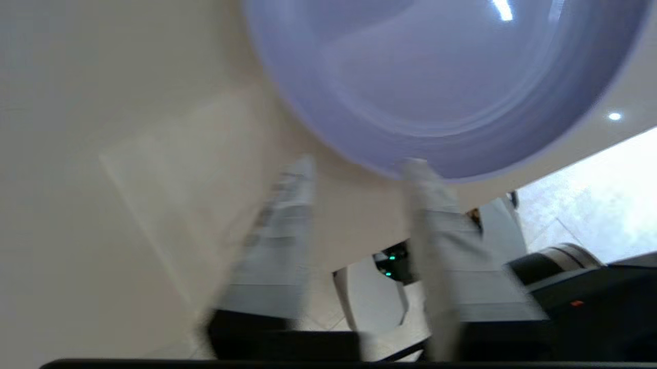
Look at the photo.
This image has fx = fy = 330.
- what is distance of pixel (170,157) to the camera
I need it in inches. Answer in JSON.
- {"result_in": 7.5}
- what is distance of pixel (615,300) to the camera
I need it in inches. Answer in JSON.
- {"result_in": 13.2}
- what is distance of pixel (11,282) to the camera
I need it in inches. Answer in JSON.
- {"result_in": 7.8}
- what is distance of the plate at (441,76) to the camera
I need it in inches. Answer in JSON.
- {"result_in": 7.5}
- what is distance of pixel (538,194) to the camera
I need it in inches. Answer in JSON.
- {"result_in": 48.0}
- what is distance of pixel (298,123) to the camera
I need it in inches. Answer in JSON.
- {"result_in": 7.6}
